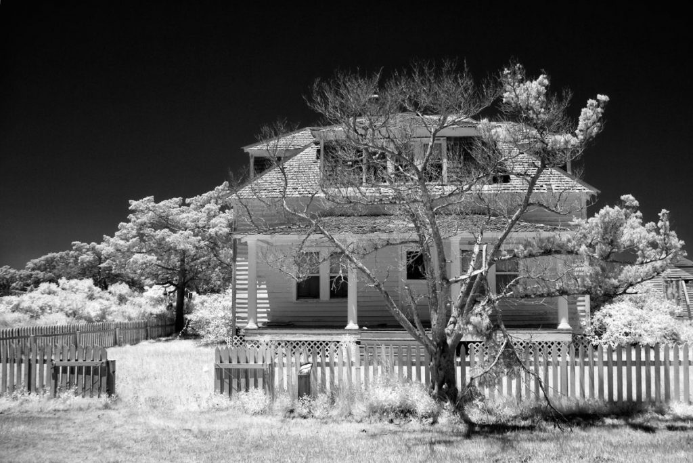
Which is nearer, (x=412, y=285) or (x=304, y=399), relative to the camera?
(x=304, y=399)

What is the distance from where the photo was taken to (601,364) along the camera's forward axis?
10.6 meters

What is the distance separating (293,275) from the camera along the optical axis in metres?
12.8

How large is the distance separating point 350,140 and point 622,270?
16.7ft

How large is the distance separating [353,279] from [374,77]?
8067 millimetres

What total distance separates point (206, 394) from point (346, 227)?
7595 millimetres

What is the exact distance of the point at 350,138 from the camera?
10914mm

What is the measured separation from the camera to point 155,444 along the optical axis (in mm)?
8531

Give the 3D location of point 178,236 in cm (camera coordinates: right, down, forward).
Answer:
(-791, 25, 2861)

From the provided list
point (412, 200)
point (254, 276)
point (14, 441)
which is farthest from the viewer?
point (254, 276)

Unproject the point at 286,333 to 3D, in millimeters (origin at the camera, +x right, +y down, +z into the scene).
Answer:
(-1793, 3060, 18219)

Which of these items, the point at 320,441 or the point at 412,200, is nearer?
the point at 320,441

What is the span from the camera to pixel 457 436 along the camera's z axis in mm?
9039

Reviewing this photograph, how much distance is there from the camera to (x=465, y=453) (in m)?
8.02

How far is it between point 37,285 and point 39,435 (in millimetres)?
53067

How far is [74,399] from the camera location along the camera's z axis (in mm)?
11195

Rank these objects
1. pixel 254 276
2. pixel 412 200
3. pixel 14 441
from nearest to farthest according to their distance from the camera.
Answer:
pixel 14 441 → pixel 412 200 → pixel 254 276

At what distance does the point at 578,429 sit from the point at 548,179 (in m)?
11.1

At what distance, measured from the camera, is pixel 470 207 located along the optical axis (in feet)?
56.1

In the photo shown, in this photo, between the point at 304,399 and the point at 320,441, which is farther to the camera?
the point at 304,399

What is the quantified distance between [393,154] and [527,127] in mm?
2341

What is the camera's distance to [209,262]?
29922 mm

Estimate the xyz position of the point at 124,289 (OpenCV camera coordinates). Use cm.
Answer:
(-1359, 352, 3719)
